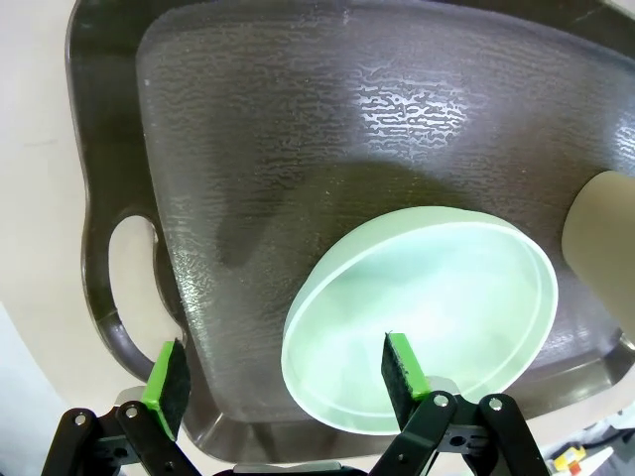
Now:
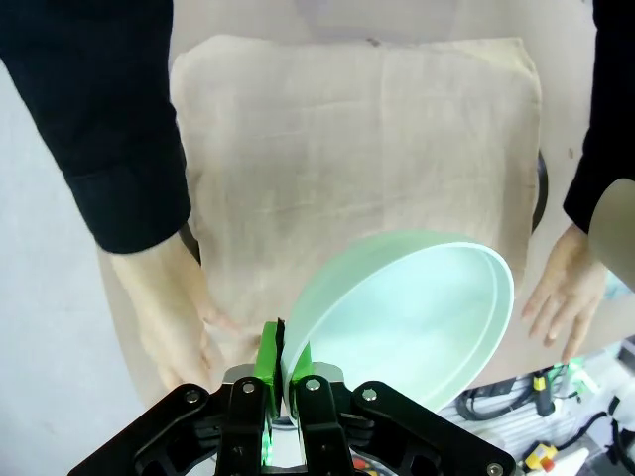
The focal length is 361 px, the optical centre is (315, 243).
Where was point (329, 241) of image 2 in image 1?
hidden
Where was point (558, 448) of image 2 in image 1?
[586, 448]
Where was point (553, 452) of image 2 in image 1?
[581, 455]
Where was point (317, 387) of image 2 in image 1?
on the gripper
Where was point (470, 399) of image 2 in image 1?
hidden
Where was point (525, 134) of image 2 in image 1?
out of view
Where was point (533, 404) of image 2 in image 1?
hidden
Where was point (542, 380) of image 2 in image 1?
hidden
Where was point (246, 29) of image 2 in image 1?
out of view
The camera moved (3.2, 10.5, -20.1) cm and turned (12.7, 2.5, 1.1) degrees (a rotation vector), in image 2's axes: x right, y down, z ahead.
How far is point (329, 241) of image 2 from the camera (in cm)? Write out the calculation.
Match in image 1: hidden, so can't triangulate
Depth ≈ 38.6 cm
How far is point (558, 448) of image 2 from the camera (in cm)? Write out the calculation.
Match in image 1: (586, 448)
Lens distortion: too large to triangulate
Depth ≈ 81.9 cm
